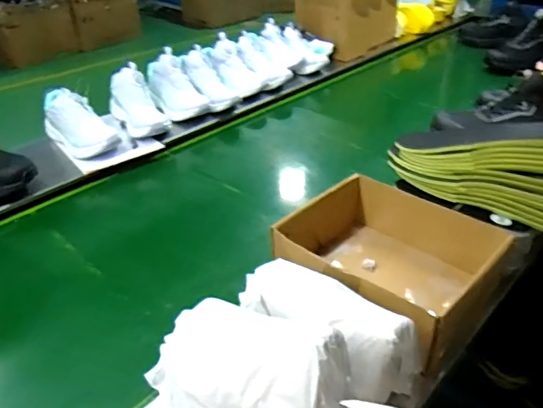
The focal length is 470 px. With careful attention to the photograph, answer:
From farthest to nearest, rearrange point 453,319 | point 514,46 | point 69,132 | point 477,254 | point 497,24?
point 497,24 > point 514,46 > point 69,132 > point 477,254 > point 453,319

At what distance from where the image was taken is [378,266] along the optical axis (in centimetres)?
74.5

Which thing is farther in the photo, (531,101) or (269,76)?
(269,76)

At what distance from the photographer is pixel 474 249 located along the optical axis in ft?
2.257

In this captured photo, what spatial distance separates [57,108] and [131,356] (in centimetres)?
64.1

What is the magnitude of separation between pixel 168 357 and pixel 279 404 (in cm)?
17.2

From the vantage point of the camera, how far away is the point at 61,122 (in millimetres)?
1058

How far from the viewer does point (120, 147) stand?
1073 mm

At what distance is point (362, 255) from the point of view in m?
0.759

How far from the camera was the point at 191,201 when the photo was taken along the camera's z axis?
1.024 m

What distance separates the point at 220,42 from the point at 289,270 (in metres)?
0.891

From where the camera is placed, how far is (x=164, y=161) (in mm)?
1150

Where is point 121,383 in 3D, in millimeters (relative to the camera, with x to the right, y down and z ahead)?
(-203, 242, 640)

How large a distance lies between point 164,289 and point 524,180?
0.559 m

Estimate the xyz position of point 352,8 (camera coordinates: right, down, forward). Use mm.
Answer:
(246, -593, 1437)

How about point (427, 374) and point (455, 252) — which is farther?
point (455, 252)

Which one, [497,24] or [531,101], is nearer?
[531,101]

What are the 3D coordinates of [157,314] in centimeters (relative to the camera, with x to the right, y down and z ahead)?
(-17.2, 16.6, 71.2)

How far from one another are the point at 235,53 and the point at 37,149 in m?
0.570

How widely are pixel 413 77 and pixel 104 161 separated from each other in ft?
3.974

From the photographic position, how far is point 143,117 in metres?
1.158

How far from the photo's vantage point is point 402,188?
2.627ft

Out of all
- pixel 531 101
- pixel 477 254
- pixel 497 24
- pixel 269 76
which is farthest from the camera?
pixel 497 24
